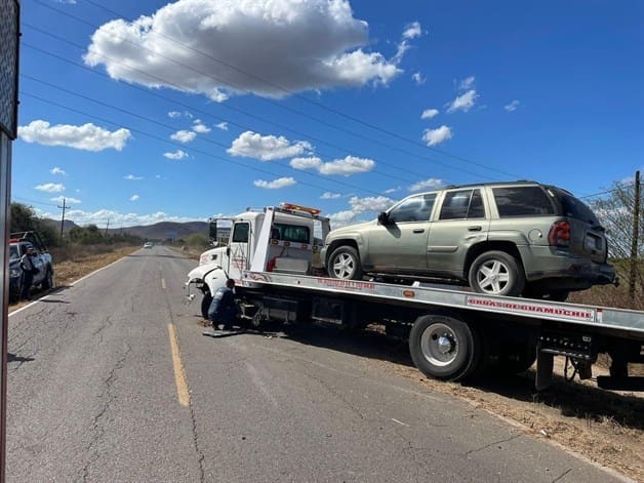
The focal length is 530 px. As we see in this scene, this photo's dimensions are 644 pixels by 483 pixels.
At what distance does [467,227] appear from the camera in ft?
25.0

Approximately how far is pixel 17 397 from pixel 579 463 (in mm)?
5764

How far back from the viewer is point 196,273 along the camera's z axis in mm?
12570

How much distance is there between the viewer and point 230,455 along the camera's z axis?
14.4 feet

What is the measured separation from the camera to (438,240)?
26.1ft

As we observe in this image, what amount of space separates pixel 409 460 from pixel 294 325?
7.68 metres

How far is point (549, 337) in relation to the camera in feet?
21.4

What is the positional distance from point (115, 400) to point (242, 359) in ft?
8.48

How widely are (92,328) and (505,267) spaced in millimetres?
7847

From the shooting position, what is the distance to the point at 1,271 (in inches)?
61.0

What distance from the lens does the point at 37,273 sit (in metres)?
16.4

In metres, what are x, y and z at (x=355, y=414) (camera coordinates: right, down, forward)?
(0.36, 1.87, 5.66)

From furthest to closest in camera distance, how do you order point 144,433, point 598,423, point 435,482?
point 598,423 → point 144,433 → point 435,482

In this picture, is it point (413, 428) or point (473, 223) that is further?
point (473, 223)

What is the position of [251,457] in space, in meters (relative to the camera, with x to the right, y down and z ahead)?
(-0.58, 1.79, 4.36)

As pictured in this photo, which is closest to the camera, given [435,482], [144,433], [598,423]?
[435,482]

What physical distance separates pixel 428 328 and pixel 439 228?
153cm

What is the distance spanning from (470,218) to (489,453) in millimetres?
3762

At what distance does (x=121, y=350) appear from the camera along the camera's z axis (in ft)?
27.6

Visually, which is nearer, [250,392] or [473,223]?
[250,392]

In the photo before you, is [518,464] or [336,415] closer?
[518,464]

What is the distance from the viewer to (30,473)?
395 centimetres

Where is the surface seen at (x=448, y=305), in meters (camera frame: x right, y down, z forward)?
(1.74, 0.87, 7.23)
